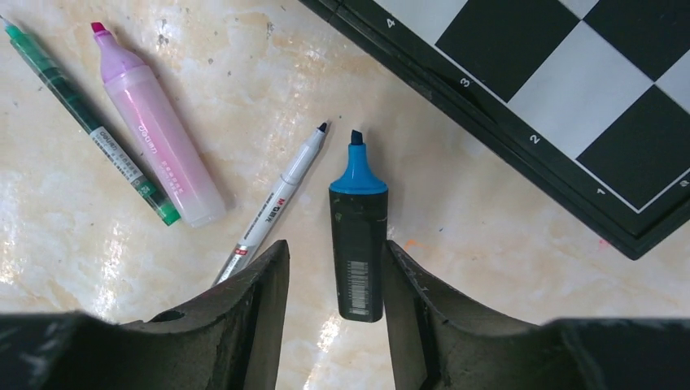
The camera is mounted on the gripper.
To be level with the green pen, the gripper must still advance 80 millimetres.
The axial distance from the jaws to the blue cap is 26 millimetres.
The lateral shift required before the jaws line up with the green pen is 146 millimetres left.
Relative to the jaws, the side-to-side position of the blue cap is 10 millimetres right.
